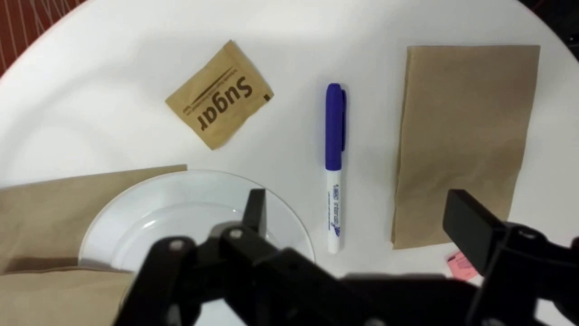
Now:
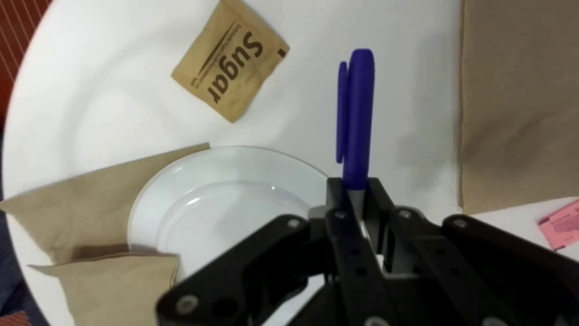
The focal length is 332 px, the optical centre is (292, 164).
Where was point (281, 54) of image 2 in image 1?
[266, 98]
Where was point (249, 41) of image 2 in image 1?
[241, 84]
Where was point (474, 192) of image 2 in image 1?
[403, 230]
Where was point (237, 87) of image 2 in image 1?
[224, 119]
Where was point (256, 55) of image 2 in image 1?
[245, 96]
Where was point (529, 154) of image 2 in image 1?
[444, 203]
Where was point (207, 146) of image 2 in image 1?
[184, 168]
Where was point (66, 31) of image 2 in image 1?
[70, 45]
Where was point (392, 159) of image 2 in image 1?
[344, 197]
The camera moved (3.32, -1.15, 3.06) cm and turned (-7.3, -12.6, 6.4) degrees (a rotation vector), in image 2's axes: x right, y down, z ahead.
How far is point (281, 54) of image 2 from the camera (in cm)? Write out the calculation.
In image 1: (266, 98)
Lens distortion: small
With the camera's turn undone = (266, 98) rotated by (7.3, 12.6, -6.4) degrees = (330, 51)
Parallax in x = 330 - 281 = 49 px
Pixels from centre = 330 - 292 = 38 px
Depth = (focal length * move right - pixels from centre * move ahead) / parallax = (332 * 3.32 - 38 * 3.06) / 49 = (1102.24 - 116.28) / 49 = 985.96 / 49 = 20.1 cm
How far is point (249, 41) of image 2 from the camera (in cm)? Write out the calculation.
In image 1: (241, 84)
Lens distortion: small
With the camera's turn undone = (241, 84) rotated by (7.3, 12.6, -6.4) degrees = (303, 41)
Parallax in x = 303 - 249 = 54 px
Pixels from centre = 303 - 292 = 11 px
Depth = (focal length * move right - pixels from centre * move ahead) / parallax = (332 * 3.32 - 11 * 3.06) / 54 = (1102.24 - 33.66) / 54 = 1068.58 / 54 = 19.8 cm
